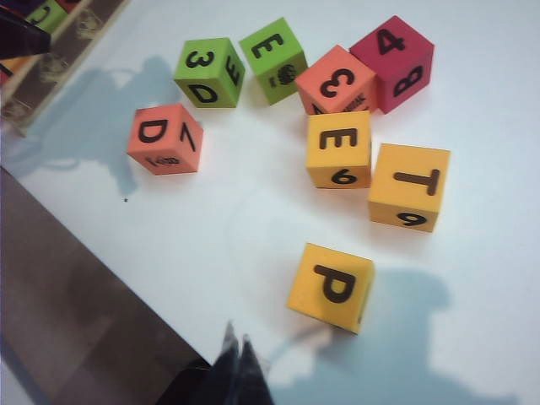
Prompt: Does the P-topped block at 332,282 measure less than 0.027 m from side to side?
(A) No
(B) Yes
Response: A

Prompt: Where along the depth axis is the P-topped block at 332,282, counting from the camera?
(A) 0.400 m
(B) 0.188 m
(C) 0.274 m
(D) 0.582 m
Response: C

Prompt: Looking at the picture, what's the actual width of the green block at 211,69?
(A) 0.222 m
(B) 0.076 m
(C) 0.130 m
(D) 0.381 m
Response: B

